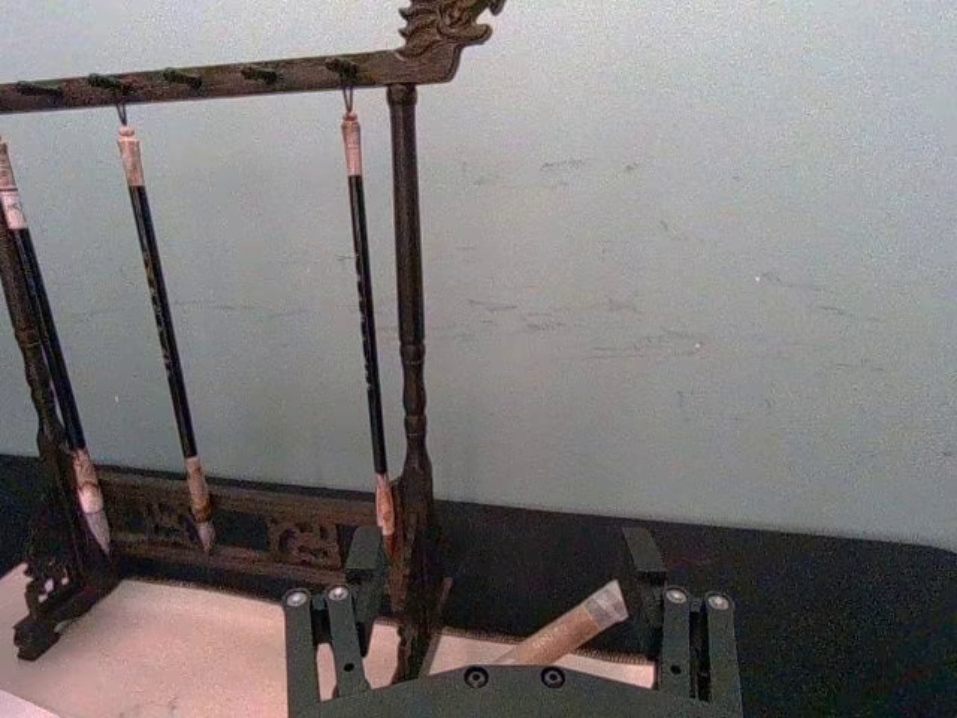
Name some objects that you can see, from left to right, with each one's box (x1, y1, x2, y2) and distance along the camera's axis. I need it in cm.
- dark wooden brush rack: [0, 0, 504, 679], 36.5 cm
- white mat: [0, 568, 653, 718], 38.1 cm
- black calligraphy brush: [0, 139, 109, 552], 37.4 cm
- black calligraphy brush: [118, 109, 215, 552], 28.9 cm
- black calligraphy brush: [330, 61, 396, 555], 32.2 cm

